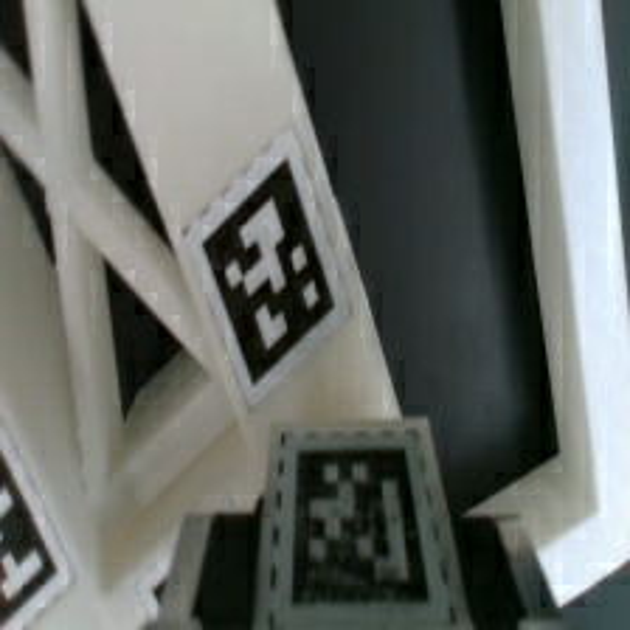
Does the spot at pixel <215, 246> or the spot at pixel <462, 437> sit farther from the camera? The spot at pixel <462, 437>
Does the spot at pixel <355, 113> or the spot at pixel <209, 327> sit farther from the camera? The spot at pixel <355, 113>
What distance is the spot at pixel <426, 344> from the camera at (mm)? About 202 mm
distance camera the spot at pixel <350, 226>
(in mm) About 191 mm
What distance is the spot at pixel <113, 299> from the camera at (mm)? About 189 mm
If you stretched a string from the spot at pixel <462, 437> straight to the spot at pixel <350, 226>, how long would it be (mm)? About 79 mm
